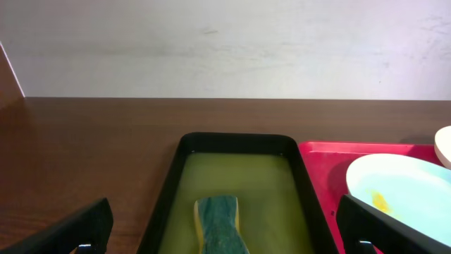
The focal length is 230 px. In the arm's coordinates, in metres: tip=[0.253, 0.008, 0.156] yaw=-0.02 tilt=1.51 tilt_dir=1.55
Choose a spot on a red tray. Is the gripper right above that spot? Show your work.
Red tray: at (328, 156)
Going straight down, the gripper lands: below the picture
Offset right in the picture ≈ 0.181 m
Offset up in the picture ≈ 0.260 m
Picture right, in the arm's axes = (cos(yaw), sin(yaw)) = (cos(-0.02), sin(-0.02)) = (1.000, -0.020)
Picture up, in the arm's axes = (-sin(yaw), cos(yaw)) = (0.020, 1.000)
Move = offset right · picture right + offset up · picture up = 0.181 · (1.000, -0.020) + 0.260 · (0.020, 1.000) = (0.186, 0.256) m
Goal = tip + move = (0.253, 0.008) + (0.186, 0.256) = (0.439, 0.264) m
Distance to move = √(0.186² + 0.256²) = 0.316 m
Lined up (within 0.02 m)? 0.316 ≥ 0.02, so no
